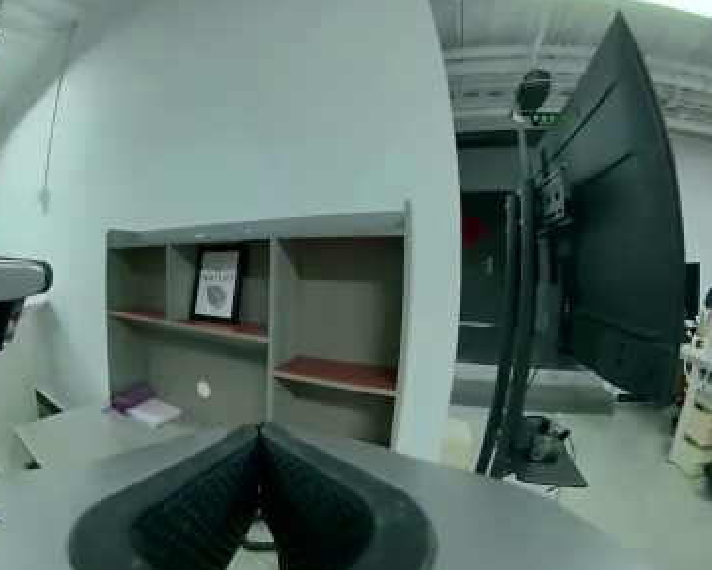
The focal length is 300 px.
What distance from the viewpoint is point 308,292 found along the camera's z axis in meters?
0.688

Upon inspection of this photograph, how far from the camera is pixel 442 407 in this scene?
0.637m

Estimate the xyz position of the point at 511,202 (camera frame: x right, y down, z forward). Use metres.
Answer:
(0.597, -0.301, 1.117)

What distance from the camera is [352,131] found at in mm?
654

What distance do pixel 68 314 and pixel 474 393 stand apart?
3246 mm

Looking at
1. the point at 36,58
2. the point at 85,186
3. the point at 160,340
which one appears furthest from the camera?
the point at 36,58

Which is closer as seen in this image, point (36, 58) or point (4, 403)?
point (4, 403)

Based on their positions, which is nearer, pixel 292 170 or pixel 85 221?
pixel 292 170

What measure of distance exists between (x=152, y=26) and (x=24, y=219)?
1.486 m

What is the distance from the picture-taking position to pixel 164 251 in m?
0.775

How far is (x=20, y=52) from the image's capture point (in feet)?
2.976

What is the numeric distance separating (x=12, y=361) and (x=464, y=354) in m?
3.785

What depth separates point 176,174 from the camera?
776mm

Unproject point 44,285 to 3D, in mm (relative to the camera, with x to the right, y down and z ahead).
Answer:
(-212, 1, 133)

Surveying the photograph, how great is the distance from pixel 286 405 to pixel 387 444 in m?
0.245

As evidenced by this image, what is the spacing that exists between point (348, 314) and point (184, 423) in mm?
613

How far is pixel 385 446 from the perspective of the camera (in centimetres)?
65.0

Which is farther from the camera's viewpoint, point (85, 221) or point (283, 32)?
point (85, 221)

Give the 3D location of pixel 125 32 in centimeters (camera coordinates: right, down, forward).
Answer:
(-97.3, -122.0, 84.7)

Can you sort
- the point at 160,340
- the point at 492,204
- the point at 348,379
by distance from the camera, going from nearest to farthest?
1. the point at 348,379
2. the point at 160,340
3. the point at 492,204

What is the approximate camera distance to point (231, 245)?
72.5 cm

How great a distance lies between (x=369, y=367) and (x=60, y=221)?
157.2 centimetres

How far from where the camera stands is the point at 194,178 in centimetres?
76.0
